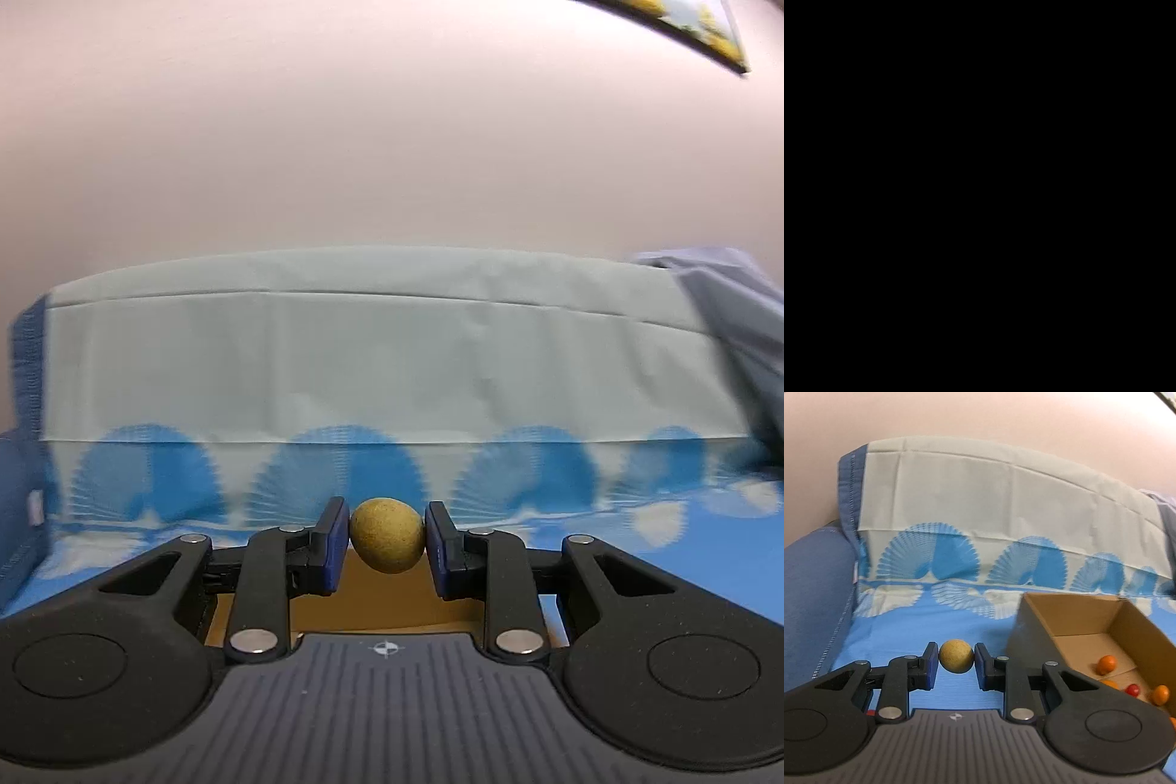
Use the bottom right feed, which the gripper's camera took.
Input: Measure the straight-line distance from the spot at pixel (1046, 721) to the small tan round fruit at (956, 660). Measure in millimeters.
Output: approx 85 millimeters
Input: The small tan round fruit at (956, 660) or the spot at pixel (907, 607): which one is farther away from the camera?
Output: I'd go with the spot at pixel (907, 607).
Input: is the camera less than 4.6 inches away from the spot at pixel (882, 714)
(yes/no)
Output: Yes.
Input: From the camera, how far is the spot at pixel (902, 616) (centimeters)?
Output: I'd say 47.6 centimeters.
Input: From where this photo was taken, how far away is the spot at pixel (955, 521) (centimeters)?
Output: 56.8 centimeters from the camera.
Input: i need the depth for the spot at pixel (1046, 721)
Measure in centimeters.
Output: The spot at pixel (1046, 721) sits about 5.6 centimeters away.
